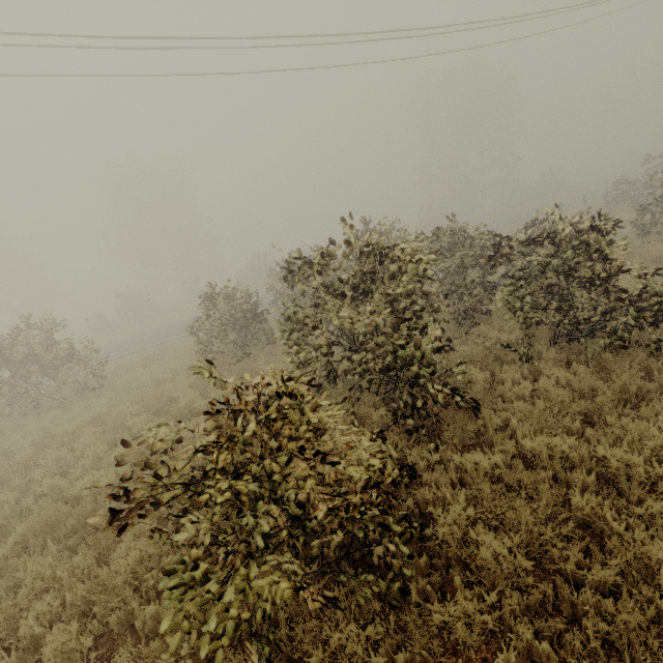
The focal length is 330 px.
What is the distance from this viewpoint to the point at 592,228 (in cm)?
577

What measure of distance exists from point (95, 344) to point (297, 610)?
30.2 m

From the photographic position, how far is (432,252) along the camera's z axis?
17.6ft

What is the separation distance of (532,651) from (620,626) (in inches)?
28.4

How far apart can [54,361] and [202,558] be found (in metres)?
13.9

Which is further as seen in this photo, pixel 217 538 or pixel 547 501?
pixel 547 501

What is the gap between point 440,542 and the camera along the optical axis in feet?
12.3

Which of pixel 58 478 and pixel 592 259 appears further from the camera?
pixel 58 478

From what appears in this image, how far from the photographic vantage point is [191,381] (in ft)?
37.0

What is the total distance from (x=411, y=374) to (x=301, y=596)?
3.10m

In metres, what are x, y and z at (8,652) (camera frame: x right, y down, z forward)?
(-4.09, 4.06, 4.20)

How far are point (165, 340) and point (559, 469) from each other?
20.1 metres

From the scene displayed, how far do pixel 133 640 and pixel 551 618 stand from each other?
453 centimetres

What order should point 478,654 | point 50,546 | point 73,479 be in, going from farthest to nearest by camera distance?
point 73,479, point 50,546, point 478,654

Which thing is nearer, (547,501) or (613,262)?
(547,501)

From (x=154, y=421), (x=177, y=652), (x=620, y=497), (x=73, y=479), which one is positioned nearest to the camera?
(x=177, y=652)

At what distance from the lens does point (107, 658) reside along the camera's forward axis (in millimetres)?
3814

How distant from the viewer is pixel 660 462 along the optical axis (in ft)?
13.1

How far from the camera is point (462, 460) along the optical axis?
4504 mm

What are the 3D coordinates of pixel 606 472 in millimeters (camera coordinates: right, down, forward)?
(3348, 1721, 4035)

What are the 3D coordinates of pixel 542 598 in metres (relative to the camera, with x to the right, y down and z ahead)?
(2.08, 2.63, 3.27)
